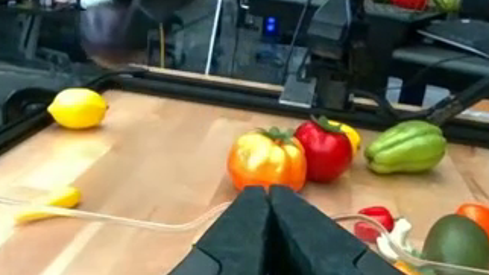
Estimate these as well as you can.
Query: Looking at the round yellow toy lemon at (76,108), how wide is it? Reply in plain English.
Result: Side to side, the width of the round yellow toy lemon at (76,108) is about 0.049 meters.
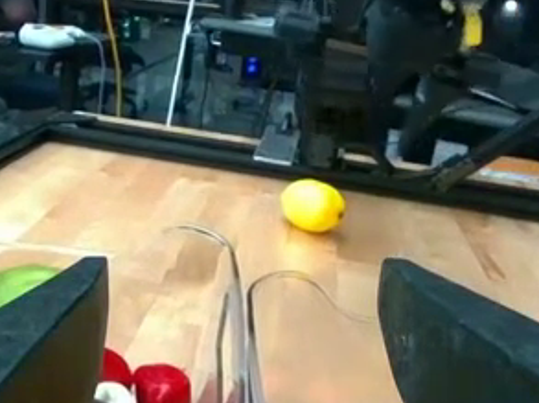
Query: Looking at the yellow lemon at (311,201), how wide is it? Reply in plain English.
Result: Side to side, the width of the yellow lemon at (311,201) is about 0.062 meters.
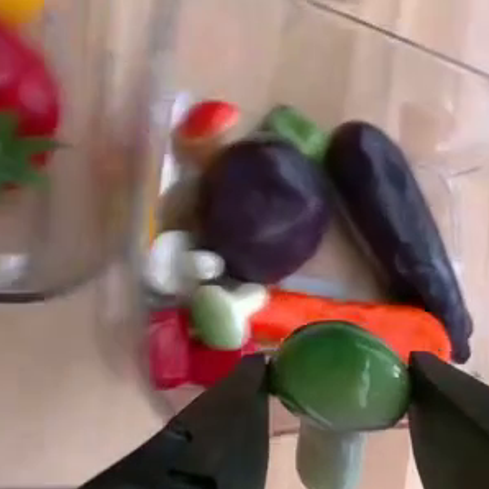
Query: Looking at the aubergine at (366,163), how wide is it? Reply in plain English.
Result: Side to side, the width of the aubergine at (366,163) is about 0.038 meters.
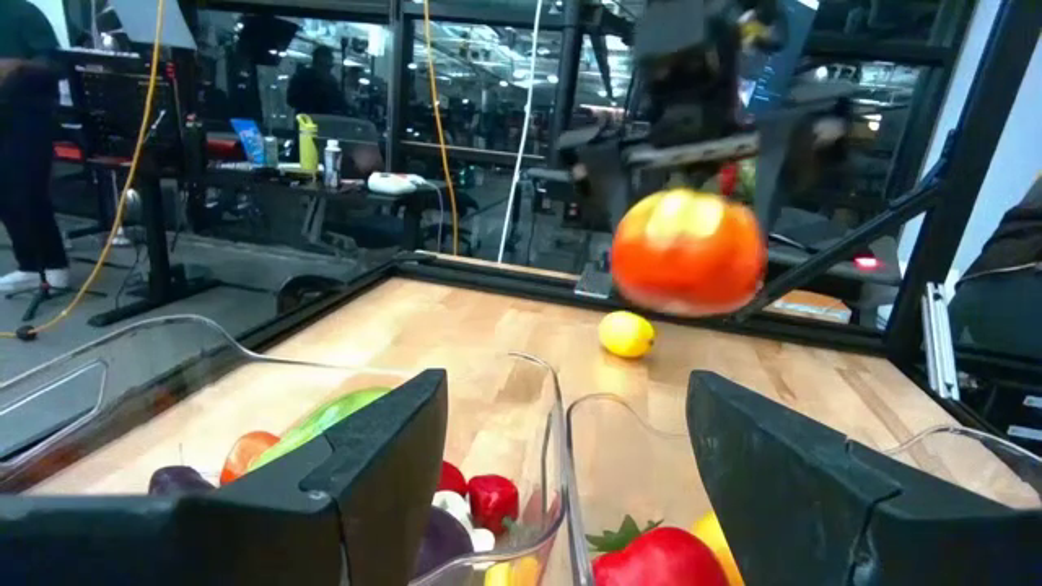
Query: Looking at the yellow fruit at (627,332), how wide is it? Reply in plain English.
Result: Side to side, the width of the yellow fruit at (627,332) is about 0.060 meters.
